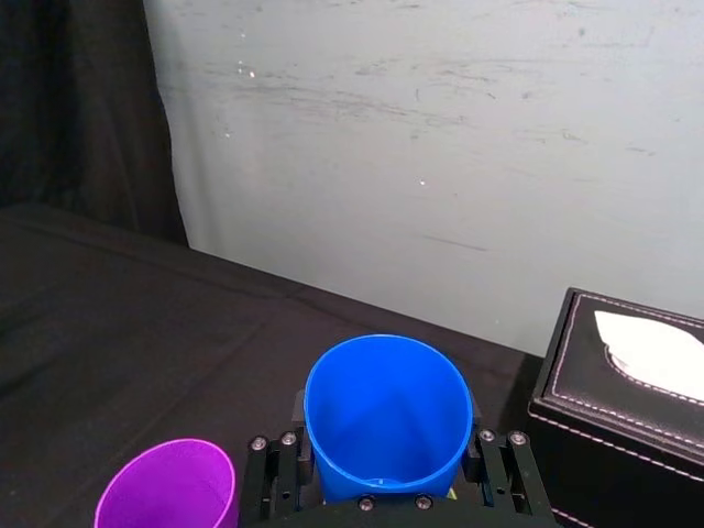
Could you estimate how far the black tissue box at (609,440) is from the camera?
22.0 cm.
Depth reading at point (297,57)?
66.3 cm.
Nearer to camera: point (504,251), or point (430,41)?
Point (430,41).
Which is more close to camera, point (25,349) or point (549,374)?
Point (549,374).
I'd like the distance from the camera to point (582,468).
23.8 cm.
How far does the camera sit from point (488,213)?
62.5 cm.
